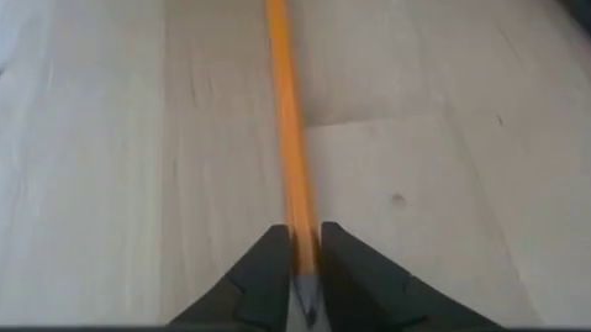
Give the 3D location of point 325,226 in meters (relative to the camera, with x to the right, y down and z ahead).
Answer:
(0.007, 0.015, 0.102)

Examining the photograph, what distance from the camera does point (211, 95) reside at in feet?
0.374

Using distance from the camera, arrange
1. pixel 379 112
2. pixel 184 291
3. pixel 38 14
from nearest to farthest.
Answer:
pixel 184 291
pixel 379 112
pixel 38 14

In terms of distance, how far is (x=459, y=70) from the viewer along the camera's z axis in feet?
0.387

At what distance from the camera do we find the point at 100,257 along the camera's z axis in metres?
0.094

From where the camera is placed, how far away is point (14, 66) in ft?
0.421

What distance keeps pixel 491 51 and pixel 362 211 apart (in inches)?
2.57

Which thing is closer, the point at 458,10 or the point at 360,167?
the point at 360,167

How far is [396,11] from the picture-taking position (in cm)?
12.9

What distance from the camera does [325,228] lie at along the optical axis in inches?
3.98

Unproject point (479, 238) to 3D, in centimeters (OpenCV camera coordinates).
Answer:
(4.2, 1.7, 9.5)

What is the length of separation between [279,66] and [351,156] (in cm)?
3.6

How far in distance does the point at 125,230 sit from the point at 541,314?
9.6 cm

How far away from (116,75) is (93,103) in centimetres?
1.1

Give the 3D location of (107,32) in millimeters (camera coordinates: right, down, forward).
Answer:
(-60, -43, 127)

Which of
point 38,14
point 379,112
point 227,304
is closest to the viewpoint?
point 227,304

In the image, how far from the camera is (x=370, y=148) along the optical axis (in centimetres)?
10.6

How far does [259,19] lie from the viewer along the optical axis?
0.425 ft

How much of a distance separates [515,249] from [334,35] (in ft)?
0.253

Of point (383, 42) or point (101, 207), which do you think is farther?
point (383, 42)

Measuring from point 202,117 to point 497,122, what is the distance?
79 millimetres

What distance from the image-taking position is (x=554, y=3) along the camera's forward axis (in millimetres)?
131

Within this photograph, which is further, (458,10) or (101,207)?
(458,10)
